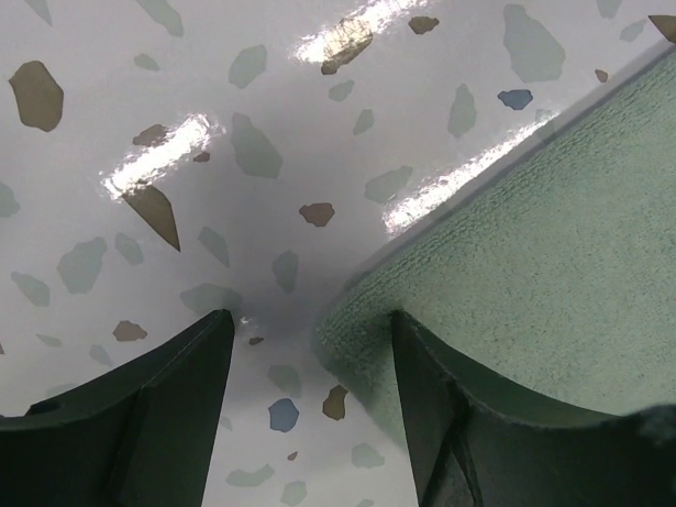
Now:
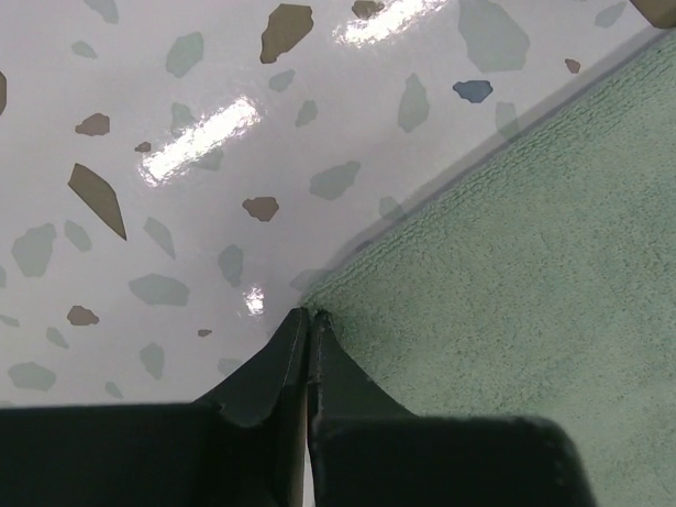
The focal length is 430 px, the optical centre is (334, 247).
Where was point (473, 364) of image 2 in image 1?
[513, 354]
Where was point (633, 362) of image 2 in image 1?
[652, 342]
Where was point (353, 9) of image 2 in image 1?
[410, 24]
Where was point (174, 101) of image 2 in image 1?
[235, 111]
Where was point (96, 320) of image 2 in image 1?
[143, 335]
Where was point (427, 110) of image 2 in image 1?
[474, 117]
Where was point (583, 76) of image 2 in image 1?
[609, 83]
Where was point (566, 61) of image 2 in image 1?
[596, 71]
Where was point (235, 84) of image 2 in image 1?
[296, 94]
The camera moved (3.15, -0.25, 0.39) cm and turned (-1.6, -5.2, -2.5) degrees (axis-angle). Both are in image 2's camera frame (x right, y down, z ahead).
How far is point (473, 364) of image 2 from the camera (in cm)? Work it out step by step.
Match in image 1: (513, 354)
Lens distortion: small
Corrected for the turn = (513, 354) rotated by (1.6, 5.2, 2.5) degrees = (554, 354)
Parallax in x = 554 - 473 = 81 px
Pixels from centre = 554 - 334 = 220 px
Depth = (focal length · move right - pixels from centre · move ahead) / parallax = (430 · 3.15 - 220 · 0.39) / 81 = (1354.5 - 85.8) / 81 = 1268.7 / 81 = 15.7 cm
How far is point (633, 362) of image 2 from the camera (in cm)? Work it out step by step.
Match in image 1: (652, 342)
Lens distortion: small
Corrected for the turn = (652, 342) rotated by (1.6, 5.2, 2.5) degrees = (710, 352)
Parallax in x = 710 - 633 = 77 px
Pixels from centre = 710 - 334 = 376 px
Depth = (focal length · move right - pixels from centre · move ahead) / parallax = (430 · 3.15 - 376 · 0.39) / 77 = (1354.5 - 146.64) / 77 = 1207.86 / 77 = 15.7 cm
